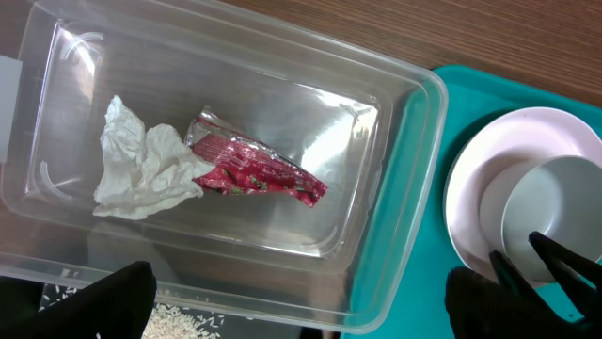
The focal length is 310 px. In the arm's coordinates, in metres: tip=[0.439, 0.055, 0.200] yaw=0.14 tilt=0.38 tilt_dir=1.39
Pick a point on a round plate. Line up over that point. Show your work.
Round plate: at (536, 133)
Going straight down, the gripper lands at: (275, 191)
Gap right in the picture ≈ 0.269 m
Gap up in the picture ≈ 0.055 m
Picture right, in the arm's axes = (cos(yaw), sin(yaw)) = (cos(0.14), sin(0.14)) = (0.990, 0.140)
Picture up, in the arm's axes = (-sin(yaw), cos(yaw)) = (-0.140, 0.990)
Move = gap right * picture right + gap up * picture up = 0.269 * (0.990, 0.140) + 0.055 * (-0.140, 0.990) = (0.259, 0.092) m
New position = tip + move = (0.439, 0.055) + (0.259, 0.092) = (0.698, 0.147) m
Length of the move = sqrt(0.259^2 + 0.092^2) = 0.275 m
Lined up to begin with (within 0.02 m)? 0.275 >= 0.02, so no
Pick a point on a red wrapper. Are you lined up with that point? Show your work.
Red wrapper: at (254, 170)
Going straight down, the gripper lands at: (275, 191)
Gap right in the picture ≈ -0.018 m
Gap up in the picture ≈ 0.018 m
Picture right, in the arm's axes = (cos(yaw), sin(yaw)) = (cos(0.14), sin(0.14)) = (0.990, 0.140)
Picture up, in the arm's axes = (-sin(yaw), cos(yaw)) = (-0.140, 0.990)
Move = gap right * picture right + gap up * picture up = -0.018 * (0.990, 0.140) + 0.018 * (-0.140, 0.990) = (-0.020, 0.015) m
New position = tip + move = (0.439, 0.055) + (-0.020, 0.015) = (0.419, 0.070) m
Length of the move = sqrt((-0.020)^2 + 0.015^2) = 0.025 m
Lined up (within 0.02 m)? 0.025 >= 0.02, so no
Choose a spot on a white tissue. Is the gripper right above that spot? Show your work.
White tissue: at (153, 166)
Going straight down, the gripper lands at: (275, 191)
Gap right in the picture ≈ -0.096 m
Gap up in the picture ≈ 0.023 m
Picture right, in the arm's axes = (cos(yaw), sin(yaw)) = (cos(0.14), sin(0.14)) = (0.990, 0.140)
Picture up, in the arm's axes = (-sin(yaw), cos(yaw)) = (-0.140, 0.990)
Move = gap right * picture right + gap up * picture up = -0.096 * (0.990, 0.140) + 0.023 * (-0.140, 0.990) = (-0.098, 0.009) m
New position = tip + move = (0.439, 0.055) + (-0.098, 0.009) = (0.341, 0.064) m
Length of the move = sqrt((-0.098)^2 + 0.009^2) = 0.098 m
Lined up (within 0.02 m)? 0.098 >= 0.02, so no
